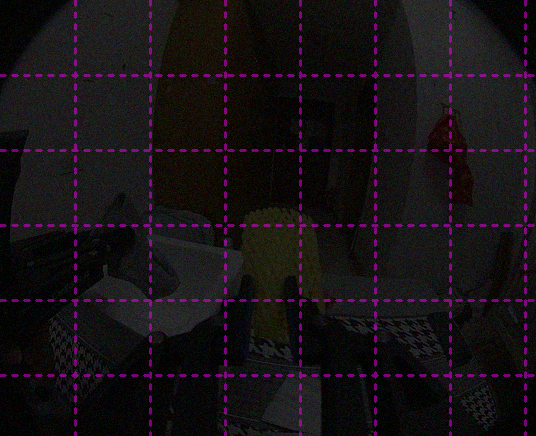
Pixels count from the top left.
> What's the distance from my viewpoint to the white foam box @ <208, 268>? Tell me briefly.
The depth of the white foam box @ <208, 268> is 0.9 feet.
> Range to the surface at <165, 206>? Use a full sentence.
In camera coordinates, the surface at <165, 206> has a depth of 4.9 feet.
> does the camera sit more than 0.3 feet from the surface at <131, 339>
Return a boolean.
True
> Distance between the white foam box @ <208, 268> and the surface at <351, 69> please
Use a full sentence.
A straight line from the white foam box @ <208, 268> to the surface at <351, 69> would be 11.6 feet long.
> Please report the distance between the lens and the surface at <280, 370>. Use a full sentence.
The surface at <280, 370> appears at a camera distance of 0.9 feet.
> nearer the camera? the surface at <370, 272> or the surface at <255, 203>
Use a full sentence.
Of the surface at <370, 272> and the surface at <255, 203>, nearest the camera position is the surface at <370, 272>.
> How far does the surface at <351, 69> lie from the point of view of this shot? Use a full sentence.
The surface at <351, 69> appears at a camera distance of 7.5 feet.
